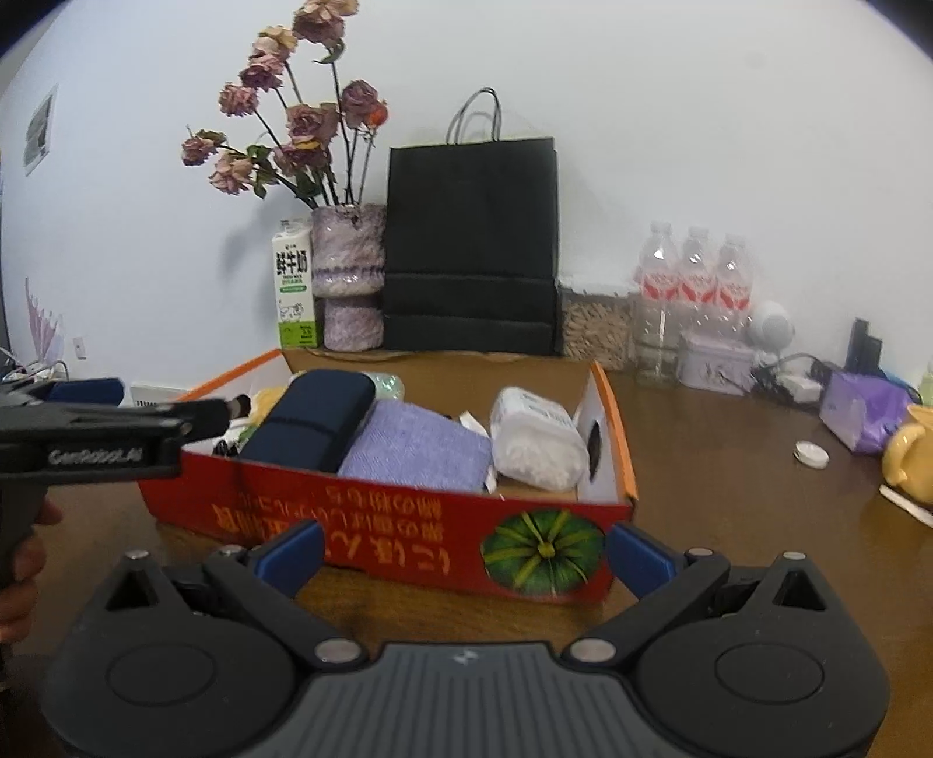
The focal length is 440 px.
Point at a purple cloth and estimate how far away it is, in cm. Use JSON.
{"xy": [406, 446], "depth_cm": 29.1}
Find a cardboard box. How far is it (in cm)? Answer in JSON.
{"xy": [471, 543], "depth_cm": 20.3}
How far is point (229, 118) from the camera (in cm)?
67.2
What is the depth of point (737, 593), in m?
0.076
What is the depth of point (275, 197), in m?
0.727
